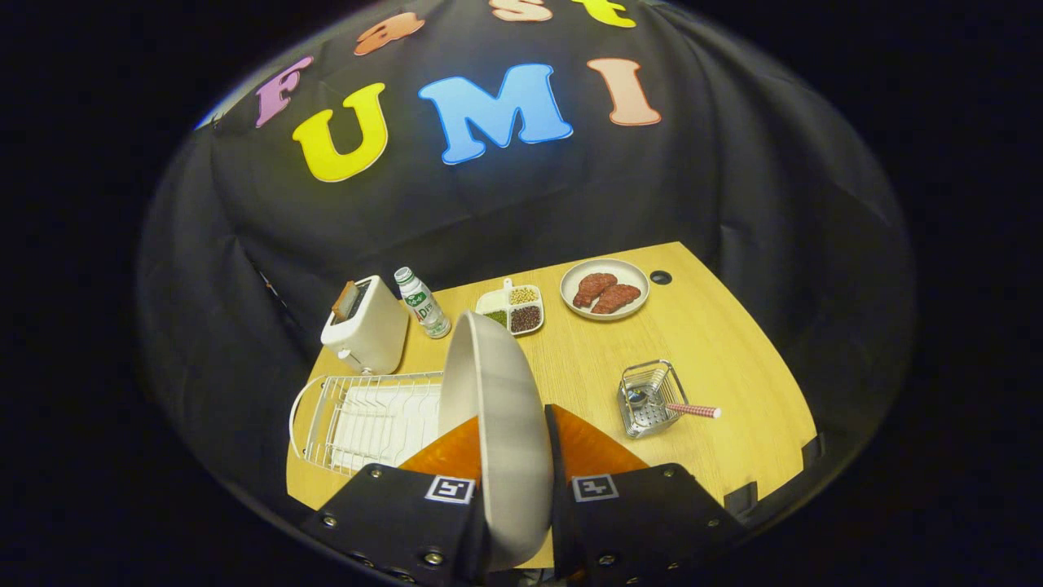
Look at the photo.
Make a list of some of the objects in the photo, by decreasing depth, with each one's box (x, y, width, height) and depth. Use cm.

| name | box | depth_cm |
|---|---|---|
| white divided plate | [475, 278, 70, 59] | 66.6 |
| white divided plate | [561, 258, 88, 63] | 63.3 |
| brown fried chicken | [573, 273, 45, 35] | 62.6 |
| brown fried chicken | [591, 285, 50, 29] | 57.9 |
| white bottle | [394, 267, 57, 72] | 52.3 |
| white toaster | [320, 276, 90, 99] | 46.5 |
| metal fry basket | [289, 372, 153, 106] | 43.6 |
| metal fry basket | [617, 360, 71, 78] | 38.4 |

